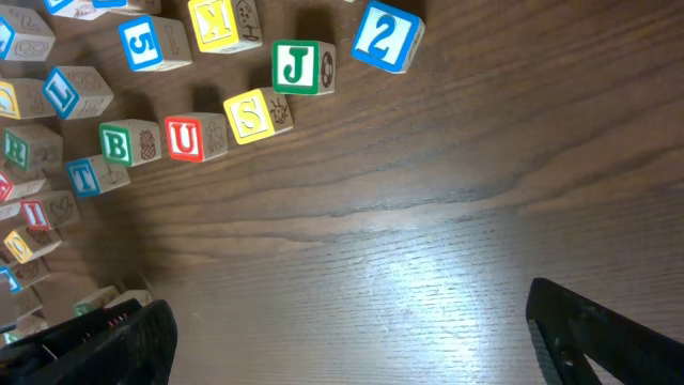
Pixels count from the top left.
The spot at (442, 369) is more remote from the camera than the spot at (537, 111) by seven centimetres.
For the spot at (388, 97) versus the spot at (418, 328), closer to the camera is the spot at (388, 97).
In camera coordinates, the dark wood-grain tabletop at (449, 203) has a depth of twenty-three centimetres.
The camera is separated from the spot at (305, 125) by twenty-four centimetres.
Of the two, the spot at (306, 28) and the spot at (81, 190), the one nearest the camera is the spot at (306, 28).
